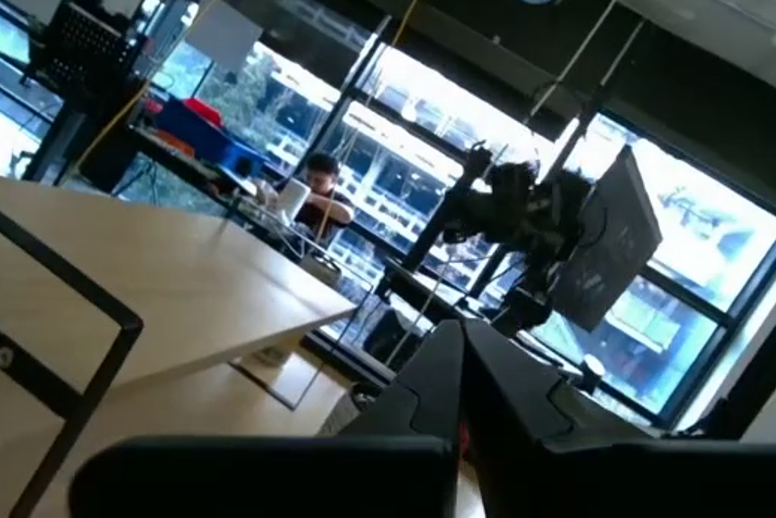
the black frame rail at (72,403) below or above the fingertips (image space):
below
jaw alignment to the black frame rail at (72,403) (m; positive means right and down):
[-0.14, +0.06]
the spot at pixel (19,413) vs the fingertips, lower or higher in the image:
lower
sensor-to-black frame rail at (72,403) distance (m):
0.18
